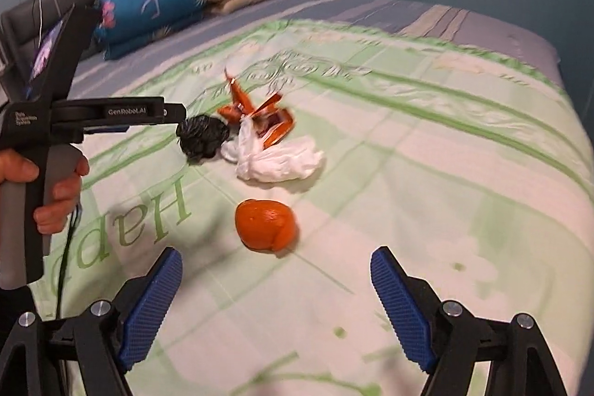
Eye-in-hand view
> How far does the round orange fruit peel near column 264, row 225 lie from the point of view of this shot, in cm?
From the viewpoint of this photo, the round orange fruit peel near column 264, row 225 is 24.8 centimetres away.
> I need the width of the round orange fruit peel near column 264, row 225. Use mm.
To grasp the round orange fruit peel near column 264, row 225, the gripper must open about 60 millimetres.
